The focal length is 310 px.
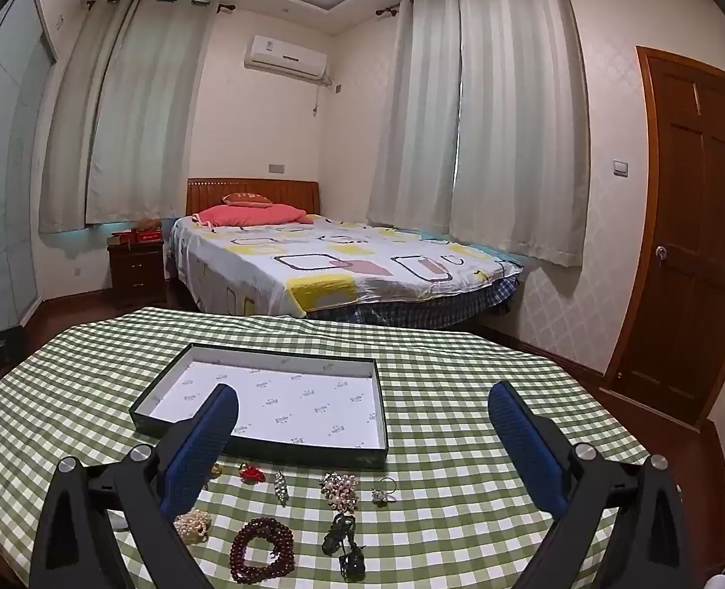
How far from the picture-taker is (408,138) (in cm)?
199.5

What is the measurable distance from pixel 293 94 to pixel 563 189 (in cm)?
261.7

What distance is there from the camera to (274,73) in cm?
236.4

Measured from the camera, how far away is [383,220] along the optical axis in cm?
235.4

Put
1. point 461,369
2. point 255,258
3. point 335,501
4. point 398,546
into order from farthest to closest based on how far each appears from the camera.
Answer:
point 255,258 → point 461,369 → point 335,501 → point 398,546

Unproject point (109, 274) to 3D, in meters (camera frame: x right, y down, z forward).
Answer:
(-2.088, -0.180, 1.911)

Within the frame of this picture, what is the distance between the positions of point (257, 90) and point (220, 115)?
458 mm

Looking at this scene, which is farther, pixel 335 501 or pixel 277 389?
pixel 277 389

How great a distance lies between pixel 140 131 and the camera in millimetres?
1713

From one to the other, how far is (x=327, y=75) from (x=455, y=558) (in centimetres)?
362.3

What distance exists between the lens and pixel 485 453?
340mm

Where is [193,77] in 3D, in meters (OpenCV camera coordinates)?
(-1.392, -1.820, 1.806)

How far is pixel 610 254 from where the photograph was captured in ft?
4.040

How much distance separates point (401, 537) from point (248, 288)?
84.3cm

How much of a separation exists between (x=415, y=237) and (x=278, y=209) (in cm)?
115.1

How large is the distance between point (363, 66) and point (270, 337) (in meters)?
2.865

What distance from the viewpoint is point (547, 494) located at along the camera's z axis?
62 mm

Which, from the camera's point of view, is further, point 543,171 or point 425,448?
point 543,171

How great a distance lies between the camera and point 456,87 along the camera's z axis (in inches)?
66.28

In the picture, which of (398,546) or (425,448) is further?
(425,448)

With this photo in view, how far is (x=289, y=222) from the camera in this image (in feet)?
7.855

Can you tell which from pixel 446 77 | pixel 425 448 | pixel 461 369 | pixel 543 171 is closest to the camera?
pixel 425 448

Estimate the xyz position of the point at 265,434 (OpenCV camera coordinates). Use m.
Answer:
(-0.122, 0.176, 0.349)
